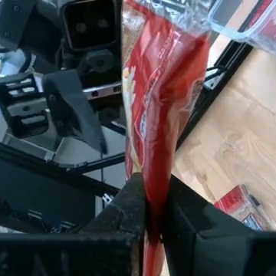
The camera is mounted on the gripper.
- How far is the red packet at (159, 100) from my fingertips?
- 0.044 metres
